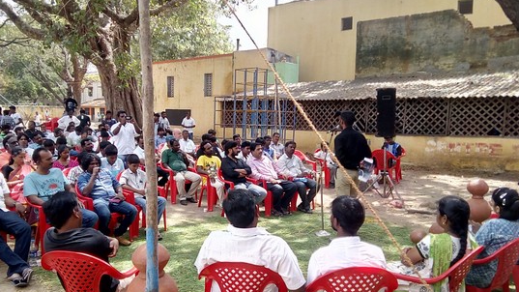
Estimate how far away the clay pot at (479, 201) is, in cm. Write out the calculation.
Endpoints: (474, 179), (480, 223)
True span: about 39.1 cm
Span in pixels = sqrt((480 - 474)^2 + (223 - 179)^2) = 44 px
Focal length: about 420 px
Distance from the camera = focal length * true span / span in pixels = 420 * 39.1 / 44 = 373.2 cm
